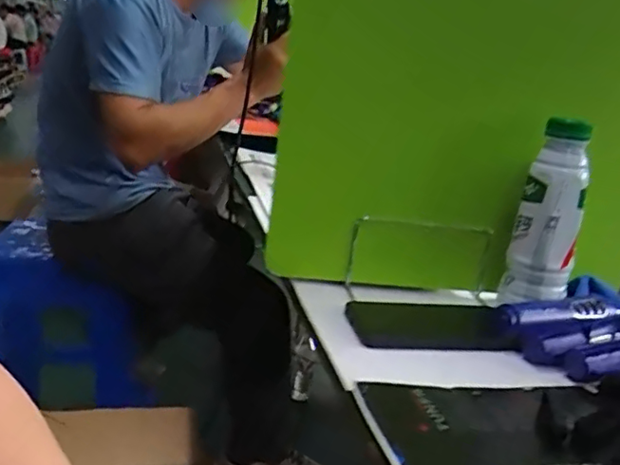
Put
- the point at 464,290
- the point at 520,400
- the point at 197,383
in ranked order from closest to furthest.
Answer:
the point at 520,400, the point at 464,290, the point at 197,383

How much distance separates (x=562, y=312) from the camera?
56.0cm

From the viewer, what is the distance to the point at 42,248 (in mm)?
1281

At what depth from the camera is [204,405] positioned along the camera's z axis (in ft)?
4.55

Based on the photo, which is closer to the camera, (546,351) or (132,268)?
(546,351)

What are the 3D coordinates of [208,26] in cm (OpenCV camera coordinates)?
(-21.4, -43.5, 124.9)

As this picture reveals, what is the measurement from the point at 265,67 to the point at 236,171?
0.652ft

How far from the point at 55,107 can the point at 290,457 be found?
941mm

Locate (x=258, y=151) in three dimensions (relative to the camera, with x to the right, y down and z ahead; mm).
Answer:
(-118, -186, 1362)

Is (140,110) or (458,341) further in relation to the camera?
(140,110)

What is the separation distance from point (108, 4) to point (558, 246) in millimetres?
822

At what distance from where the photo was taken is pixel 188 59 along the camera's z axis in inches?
49.67

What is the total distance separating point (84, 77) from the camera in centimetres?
104.8

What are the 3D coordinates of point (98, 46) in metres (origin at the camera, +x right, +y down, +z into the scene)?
(-0.361, -0.318, 1.012)

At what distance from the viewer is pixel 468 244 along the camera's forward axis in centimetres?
64.7

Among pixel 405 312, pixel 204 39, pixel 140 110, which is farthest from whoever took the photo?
pixel 204 39

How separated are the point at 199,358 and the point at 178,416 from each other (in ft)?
0.89

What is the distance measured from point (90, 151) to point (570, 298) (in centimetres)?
88.2

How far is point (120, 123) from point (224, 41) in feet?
1.44

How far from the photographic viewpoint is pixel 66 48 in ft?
3.50

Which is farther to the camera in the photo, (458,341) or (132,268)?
(132,268)

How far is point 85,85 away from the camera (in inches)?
40.90

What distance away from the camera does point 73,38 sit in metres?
1.05
